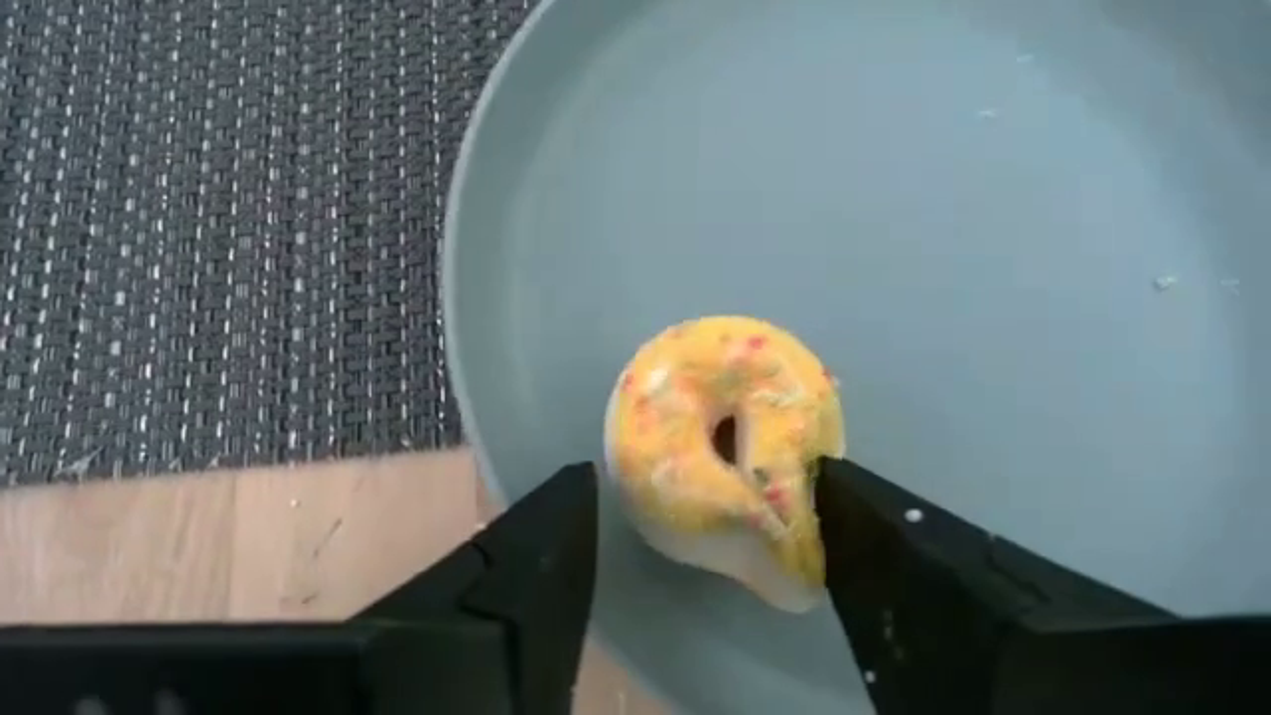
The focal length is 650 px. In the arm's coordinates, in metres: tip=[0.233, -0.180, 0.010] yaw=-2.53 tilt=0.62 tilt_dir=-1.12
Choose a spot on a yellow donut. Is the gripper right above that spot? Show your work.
Yellow donut: at (721, 515)
Spot straight below the gripper: (700, 476)
Gap right in the image ~ 0.001 m
Gap up in the image ~ -0.007 m
Image right, in the arm's axes = (cos(yaw), sin(yaw)) = (cos(-2.53), sin(-2.53)) = (-0.819, -0.574)
Image up, in the arm's axes = (-sin(yaw), cos(yaw)) = (0.574, -0.819)
Move = gap right * image right + gap up * image up = 0.001 * (-0.819, -0.574) + (-0.007) * (0.574, -0.819) = (-0.005, 0.005) m
Goal = tip + move = (0.233, -0.180) + (-0.005, 0.005) = (0.228, -0.175) m
Distance to move = sqrt((-0.005)**2 + 0.005**2) = 0.007 m
Lined up (within 0.02 m)? 0.007 < 0.02, so yes
